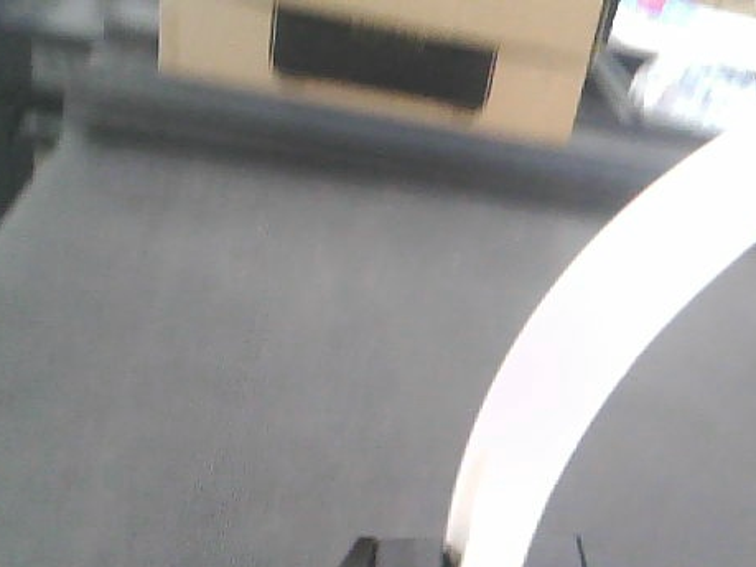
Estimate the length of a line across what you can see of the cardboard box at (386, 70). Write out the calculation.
Physical size: about 44.2 cm
Edges: (162, 70), (587, 70)
Size in pixels = 587 - 162 = 425 px
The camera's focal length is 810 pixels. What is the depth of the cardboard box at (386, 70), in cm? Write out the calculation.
Depth = focal length * physical size / size in pixels = 810 * 44.2 / 425 = 84.2 cm
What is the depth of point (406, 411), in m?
0.597
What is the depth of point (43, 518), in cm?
45.6
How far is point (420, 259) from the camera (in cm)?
78.7
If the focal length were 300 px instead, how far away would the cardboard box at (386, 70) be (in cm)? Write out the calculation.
Depth = focal length * physical size / size in pixels = 300 * 44.2 / 425 = 31.2 cm
